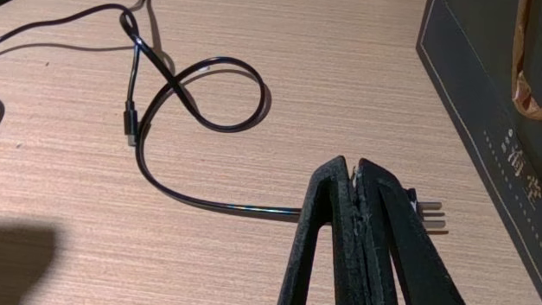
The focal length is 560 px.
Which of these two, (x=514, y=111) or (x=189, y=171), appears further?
(x=189, y=171)

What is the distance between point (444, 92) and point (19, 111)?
1.003ft

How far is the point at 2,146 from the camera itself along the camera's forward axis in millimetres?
387

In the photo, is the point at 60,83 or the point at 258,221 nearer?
the point at 258,221

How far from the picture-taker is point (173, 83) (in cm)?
42.2

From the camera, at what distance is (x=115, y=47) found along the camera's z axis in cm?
45.7

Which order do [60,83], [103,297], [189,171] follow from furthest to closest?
[60,83], [189,171], [103,297]

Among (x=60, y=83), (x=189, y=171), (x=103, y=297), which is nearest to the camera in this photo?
(x=103, y=297)

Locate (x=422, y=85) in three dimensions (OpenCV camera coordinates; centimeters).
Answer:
(11.7, -5.1, 42.7)

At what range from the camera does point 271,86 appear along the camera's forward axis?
426 mm

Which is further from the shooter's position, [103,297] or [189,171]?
[189,171]

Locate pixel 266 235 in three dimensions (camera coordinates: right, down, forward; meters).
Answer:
(-0.002, 0.051, 0.336)

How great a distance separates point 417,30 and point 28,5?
329mm

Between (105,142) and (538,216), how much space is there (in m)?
0.28

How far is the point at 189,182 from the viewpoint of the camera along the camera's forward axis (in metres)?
0.36

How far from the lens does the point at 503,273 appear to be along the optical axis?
31.9 centimetres

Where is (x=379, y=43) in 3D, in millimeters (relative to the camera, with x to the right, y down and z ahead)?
(89, -89, 460)

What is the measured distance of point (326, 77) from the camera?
1.421ft

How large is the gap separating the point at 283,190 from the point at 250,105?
0.268 feet

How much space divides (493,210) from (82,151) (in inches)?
10.81

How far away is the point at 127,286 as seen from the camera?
0.31 m

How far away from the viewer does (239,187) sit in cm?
36.3

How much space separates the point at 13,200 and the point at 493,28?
31.2 centimetres
